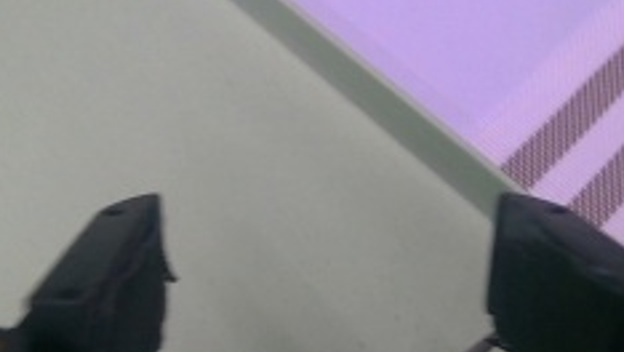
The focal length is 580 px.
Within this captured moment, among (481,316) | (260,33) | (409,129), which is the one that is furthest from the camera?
(260,33)

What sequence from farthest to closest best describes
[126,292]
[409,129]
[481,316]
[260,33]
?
[260,33] → [409,129] → [481,316] → [126,292]

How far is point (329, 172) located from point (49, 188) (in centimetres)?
8.7

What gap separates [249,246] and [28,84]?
9.7 cm

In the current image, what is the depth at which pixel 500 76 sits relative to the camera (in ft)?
0.681

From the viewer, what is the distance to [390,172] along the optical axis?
0.600ft

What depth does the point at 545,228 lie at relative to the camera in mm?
87

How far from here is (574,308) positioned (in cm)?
7.8

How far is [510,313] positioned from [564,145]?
0.118 metres

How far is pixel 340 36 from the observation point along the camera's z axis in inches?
8.34

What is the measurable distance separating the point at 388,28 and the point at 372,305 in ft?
0.343

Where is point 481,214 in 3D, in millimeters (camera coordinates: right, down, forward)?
(50, 12, 177)

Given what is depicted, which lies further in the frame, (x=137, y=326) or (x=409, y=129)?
(x=409, y=129)

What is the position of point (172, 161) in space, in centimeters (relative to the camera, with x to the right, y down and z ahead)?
(-4.4, -0.5, 18.1)

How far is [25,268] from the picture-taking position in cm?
16.3

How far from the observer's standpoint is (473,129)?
0.643 ft

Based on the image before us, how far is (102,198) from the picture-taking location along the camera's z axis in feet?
0.573

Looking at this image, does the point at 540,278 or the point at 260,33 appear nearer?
the point at 540,278

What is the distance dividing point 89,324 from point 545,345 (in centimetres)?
6.2

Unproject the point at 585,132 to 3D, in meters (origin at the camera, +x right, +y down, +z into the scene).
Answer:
(0.090, -0.014, 0.198)

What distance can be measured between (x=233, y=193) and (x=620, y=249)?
0.384 ft

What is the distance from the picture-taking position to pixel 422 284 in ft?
0.547

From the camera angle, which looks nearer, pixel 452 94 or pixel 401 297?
pixel 401 297
